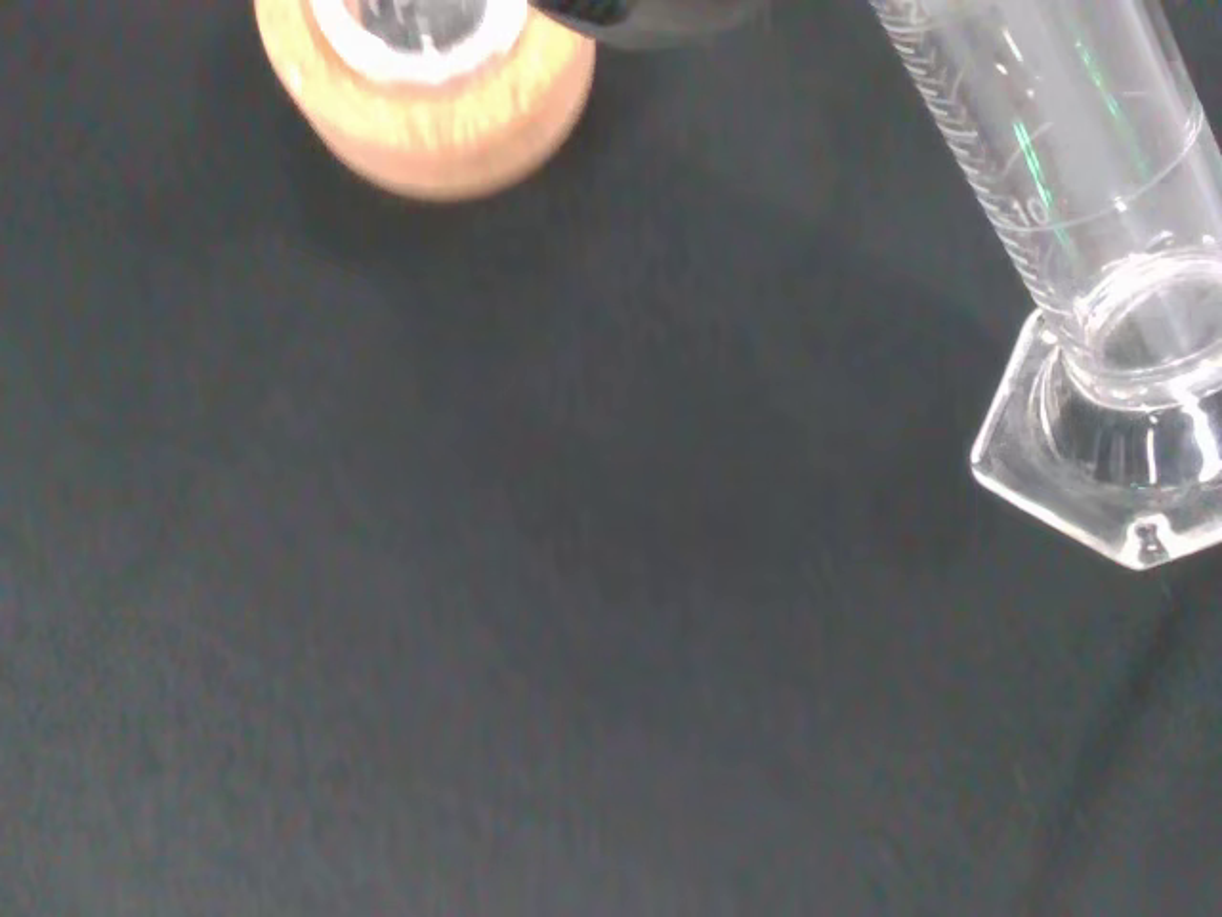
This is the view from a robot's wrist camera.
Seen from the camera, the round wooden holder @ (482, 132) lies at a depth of 0.276m.
